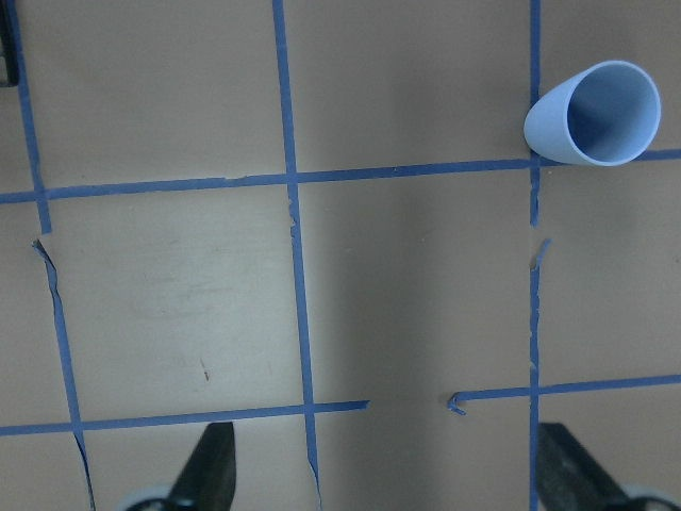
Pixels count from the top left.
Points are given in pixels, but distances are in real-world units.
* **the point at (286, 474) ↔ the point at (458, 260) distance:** 30.2 cm
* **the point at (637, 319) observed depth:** 53.3 cm
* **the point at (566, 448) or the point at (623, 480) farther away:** the point at (623, 480)
